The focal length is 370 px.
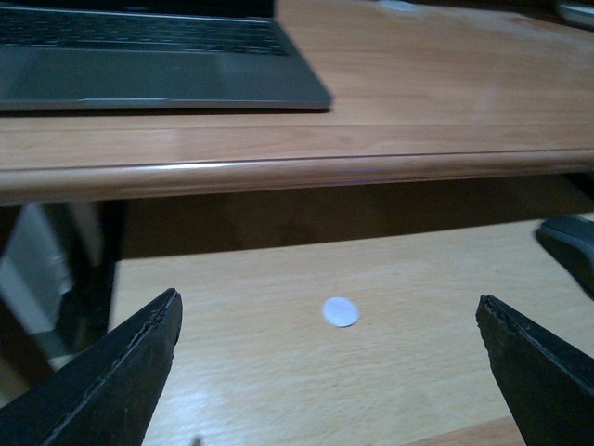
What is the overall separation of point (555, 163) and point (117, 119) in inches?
14.14

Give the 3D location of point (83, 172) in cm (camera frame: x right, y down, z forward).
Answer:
(-13.4, -3.5, 23.1)

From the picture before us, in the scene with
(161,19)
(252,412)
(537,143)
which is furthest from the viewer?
(161,19)

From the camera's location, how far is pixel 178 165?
0.242m

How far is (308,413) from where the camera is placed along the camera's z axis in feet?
0.688

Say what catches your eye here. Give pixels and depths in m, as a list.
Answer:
- mouse [571, 249]: 0.326 m
- small white disc [341, 313]: 0.265 m

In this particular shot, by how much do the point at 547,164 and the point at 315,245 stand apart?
21.0cm

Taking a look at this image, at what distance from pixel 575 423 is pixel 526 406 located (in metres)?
0.012

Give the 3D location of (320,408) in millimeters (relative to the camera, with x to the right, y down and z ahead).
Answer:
(14, 104, 213)

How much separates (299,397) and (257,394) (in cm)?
2.4

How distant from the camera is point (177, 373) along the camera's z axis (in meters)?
0.219

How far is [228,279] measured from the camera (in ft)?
0.910

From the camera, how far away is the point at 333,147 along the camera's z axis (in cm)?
27.6

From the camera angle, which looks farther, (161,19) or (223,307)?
(161,19)

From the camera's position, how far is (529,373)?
0.081 meters

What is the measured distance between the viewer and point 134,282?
265mm

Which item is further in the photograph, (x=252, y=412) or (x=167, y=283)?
(x=167, y=283)

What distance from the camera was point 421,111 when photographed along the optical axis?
340mm
